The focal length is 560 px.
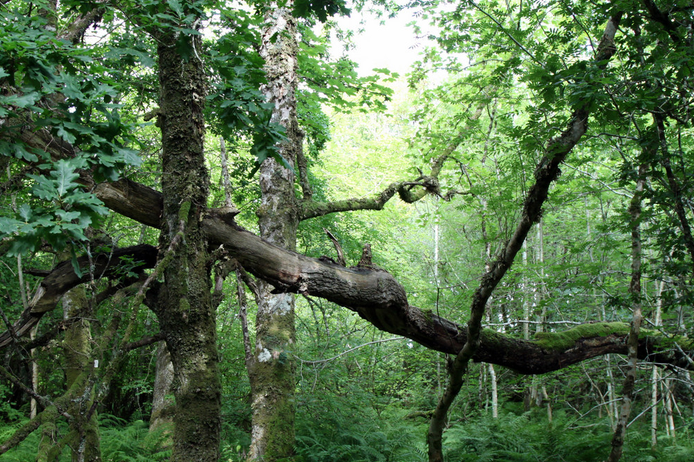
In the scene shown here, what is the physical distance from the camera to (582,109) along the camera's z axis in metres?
4.22

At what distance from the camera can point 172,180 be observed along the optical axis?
3761mm

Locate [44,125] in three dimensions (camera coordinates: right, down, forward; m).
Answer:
(-1.36, -0.47, 2.56)

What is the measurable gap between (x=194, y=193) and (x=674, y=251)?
436cm

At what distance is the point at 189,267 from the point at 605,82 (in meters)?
3.05

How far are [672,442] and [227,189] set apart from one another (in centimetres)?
749

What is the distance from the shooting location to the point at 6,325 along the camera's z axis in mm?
3308

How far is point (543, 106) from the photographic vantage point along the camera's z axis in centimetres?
444

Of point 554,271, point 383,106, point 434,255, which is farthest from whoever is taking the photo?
point 434,255

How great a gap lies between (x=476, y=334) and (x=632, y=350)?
5.02ft

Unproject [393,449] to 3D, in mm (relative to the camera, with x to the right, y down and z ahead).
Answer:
(648, 3045, 7697)

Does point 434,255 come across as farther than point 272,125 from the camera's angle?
Yes

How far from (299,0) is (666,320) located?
963 cm

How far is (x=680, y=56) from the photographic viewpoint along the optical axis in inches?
162

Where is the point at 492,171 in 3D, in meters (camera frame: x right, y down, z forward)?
(2.70, -1.08, 10.58)

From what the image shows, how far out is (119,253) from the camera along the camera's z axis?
13.6 ft

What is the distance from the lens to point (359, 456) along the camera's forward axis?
7238mm

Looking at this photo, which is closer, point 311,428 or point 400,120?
point 311,428

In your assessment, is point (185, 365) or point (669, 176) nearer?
point (185, 365)

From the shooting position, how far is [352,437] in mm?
7653

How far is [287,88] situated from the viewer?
23.1 ft

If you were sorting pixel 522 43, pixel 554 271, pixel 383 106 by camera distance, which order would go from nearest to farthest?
1. pixel 522 43
2. pixel 554 271
3. pixel 383 106

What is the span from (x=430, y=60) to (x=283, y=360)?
234 inches
